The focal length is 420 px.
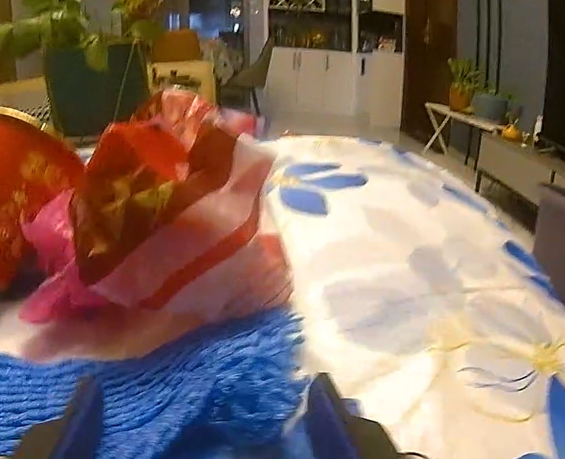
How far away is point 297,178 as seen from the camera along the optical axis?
0.28 metres

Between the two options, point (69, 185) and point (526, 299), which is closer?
point (526, 299)

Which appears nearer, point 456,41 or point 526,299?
point 526,299

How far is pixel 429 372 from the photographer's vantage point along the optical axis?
0.13 meters

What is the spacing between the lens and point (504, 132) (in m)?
2.05

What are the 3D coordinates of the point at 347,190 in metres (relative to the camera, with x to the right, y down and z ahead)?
(0.041, -0.025, 0.262)

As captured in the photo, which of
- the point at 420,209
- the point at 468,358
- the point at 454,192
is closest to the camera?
the point at 468,358

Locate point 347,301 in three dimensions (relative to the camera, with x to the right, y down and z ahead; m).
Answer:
(0.026, 0.028, 0.160)

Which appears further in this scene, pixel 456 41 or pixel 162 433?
pixel 456 41

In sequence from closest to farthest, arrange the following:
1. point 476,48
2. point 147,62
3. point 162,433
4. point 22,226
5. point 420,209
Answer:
point 162,433 → point 22,226 → point 420,209 → point 147,62 → point 476,48

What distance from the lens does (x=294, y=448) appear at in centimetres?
10.5

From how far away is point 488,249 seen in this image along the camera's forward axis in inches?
8.68

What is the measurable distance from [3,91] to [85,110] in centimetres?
197.3

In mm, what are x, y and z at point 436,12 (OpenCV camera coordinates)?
(1499, -2029, 3324)

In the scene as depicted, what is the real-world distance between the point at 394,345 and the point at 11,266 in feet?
0.58

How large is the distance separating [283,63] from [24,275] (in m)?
4.88

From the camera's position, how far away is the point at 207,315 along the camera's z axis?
152 mm

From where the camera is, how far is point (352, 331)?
0.475 ft

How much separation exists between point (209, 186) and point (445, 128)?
338.8cm

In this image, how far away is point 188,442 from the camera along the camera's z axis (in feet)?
0.35

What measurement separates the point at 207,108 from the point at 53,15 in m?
0.40

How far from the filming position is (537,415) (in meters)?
0.11

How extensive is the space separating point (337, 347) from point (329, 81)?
193.44 inches
